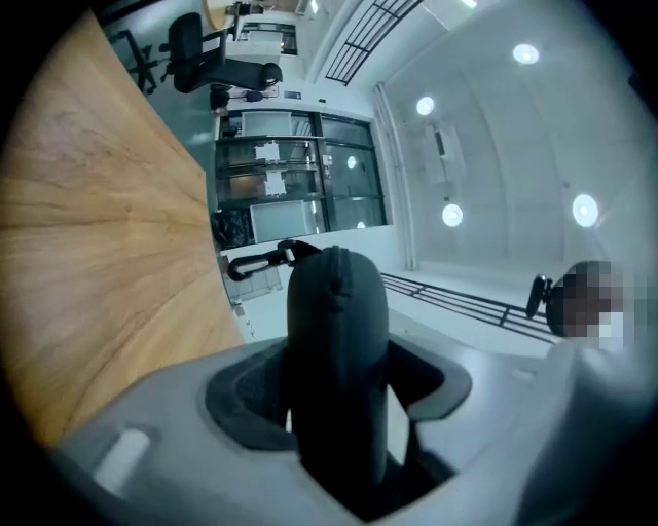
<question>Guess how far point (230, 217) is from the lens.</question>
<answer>The depth is 2.4 metres.</answer>
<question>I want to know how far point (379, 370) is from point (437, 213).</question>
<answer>Just about 4.3 metres.</answer>
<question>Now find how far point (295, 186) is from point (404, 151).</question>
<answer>Approximately 2.9 metres.</answer>
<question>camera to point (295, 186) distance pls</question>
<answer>Roughly 3.1 metres from the viewpoint.</answer>
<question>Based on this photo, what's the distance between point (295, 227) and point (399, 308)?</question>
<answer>They're about 2.6 metres apart.</answer>
